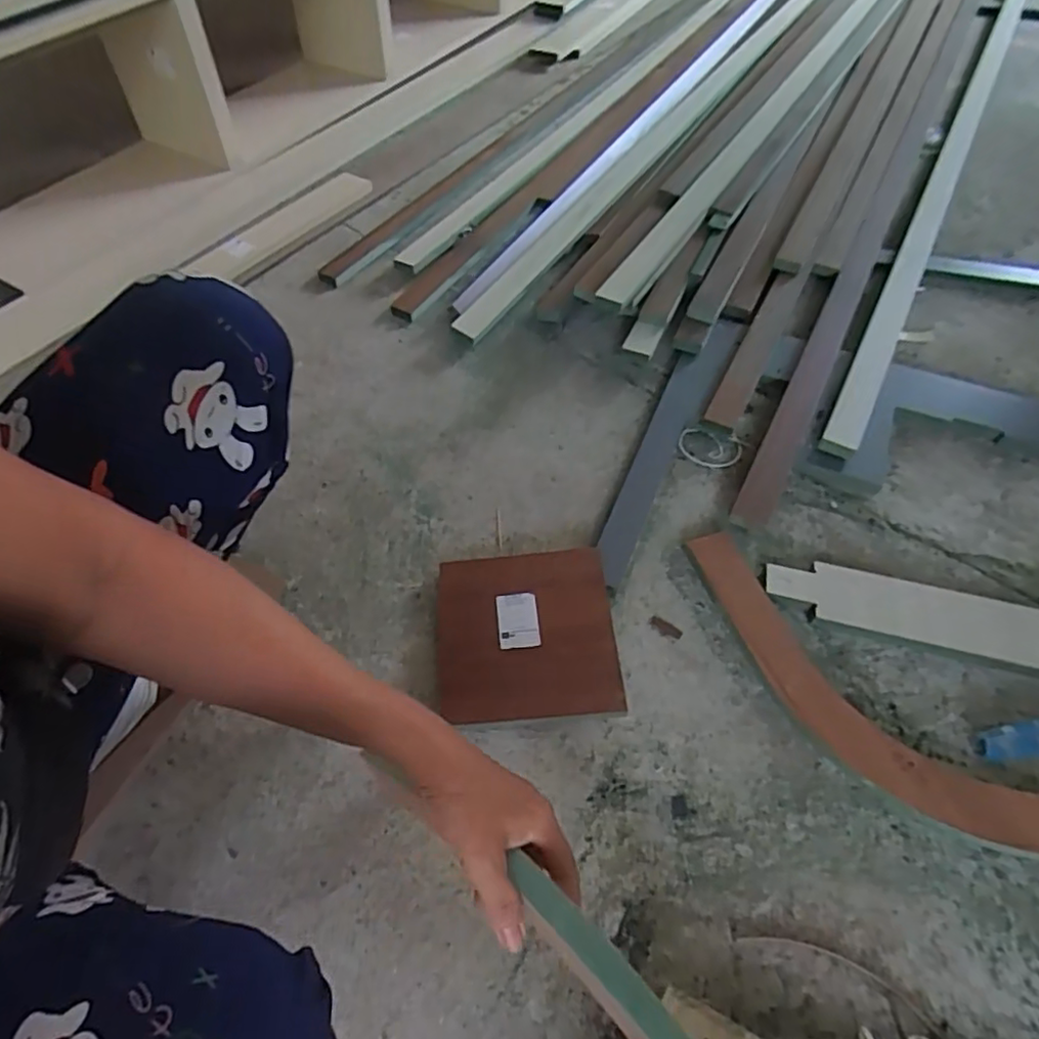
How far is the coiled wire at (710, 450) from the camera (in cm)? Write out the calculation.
Edge pixels: (679, 440), (742, 457)
Real size: about 8.4 cm
Size in pixels = sqrt((742 - 679)^2 + (457 - 440)^2) = 65 px
Focal length: about 640 px
Distance = focal length * real size / size in pixels = 640 * 8.4 / 65 = 82.7 cm
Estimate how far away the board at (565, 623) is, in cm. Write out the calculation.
Edge pixels: (435, 635), (614, 635)
Real size: about 18.5 cm
Size in pixels = 614 - 435 = 179 px
Distance = focal length * real size / size in pixels = 640 * 18.5 / 179 = 66.1 cm
